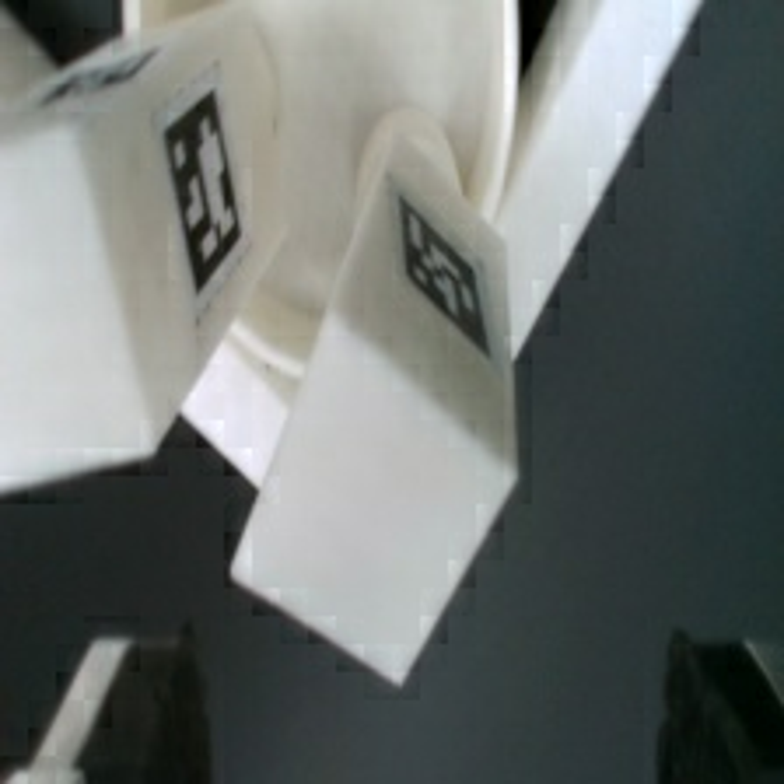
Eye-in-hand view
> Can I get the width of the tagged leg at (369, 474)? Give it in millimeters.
36 millimeters
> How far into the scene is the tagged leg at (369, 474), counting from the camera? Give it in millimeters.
89 millimeters
